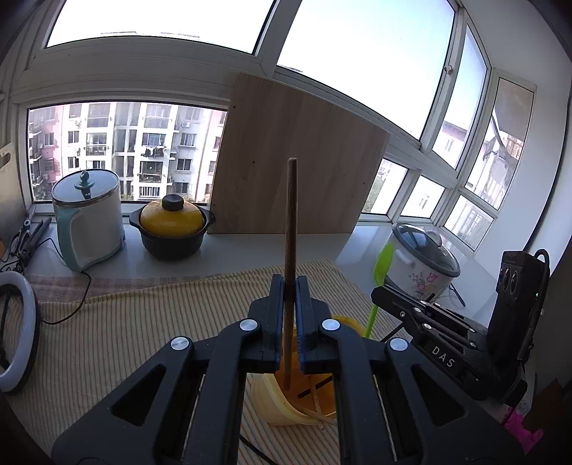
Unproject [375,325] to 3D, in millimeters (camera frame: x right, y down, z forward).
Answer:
(206, 231, 444)

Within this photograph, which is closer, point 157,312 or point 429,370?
point 429,370

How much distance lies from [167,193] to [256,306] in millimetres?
590

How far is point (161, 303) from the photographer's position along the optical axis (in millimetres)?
334

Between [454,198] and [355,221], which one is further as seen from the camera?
[454,198]

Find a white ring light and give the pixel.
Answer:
(18, 332)

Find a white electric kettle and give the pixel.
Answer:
(89, 221)

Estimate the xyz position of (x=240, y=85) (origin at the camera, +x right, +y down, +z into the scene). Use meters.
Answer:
(-0.102, -0.313, 0.411)

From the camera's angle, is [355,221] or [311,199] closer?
[311,199]

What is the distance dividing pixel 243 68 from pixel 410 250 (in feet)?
2.05

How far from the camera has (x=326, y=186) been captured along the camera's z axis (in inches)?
26.52

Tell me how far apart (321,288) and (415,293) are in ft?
0.94

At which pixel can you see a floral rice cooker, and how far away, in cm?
[423,264], 50.2 cm

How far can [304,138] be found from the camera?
1.809 feet

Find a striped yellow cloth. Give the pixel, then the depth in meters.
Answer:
(143, 322), 0.287 meters

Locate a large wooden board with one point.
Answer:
(298,153)

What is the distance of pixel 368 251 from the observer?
77.0 centimetres

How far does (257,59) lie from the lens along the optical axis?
0.41m

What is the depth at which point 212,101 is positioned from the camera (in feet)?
1.44

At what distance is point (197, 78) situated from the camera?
1.243 feet

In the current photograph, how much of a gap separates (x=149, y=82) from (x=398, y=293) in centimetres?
56.8

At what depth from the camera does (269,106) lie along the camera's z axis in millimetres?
465

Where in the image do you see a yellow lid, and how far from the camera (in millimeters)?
(172,227), 403 millimeters
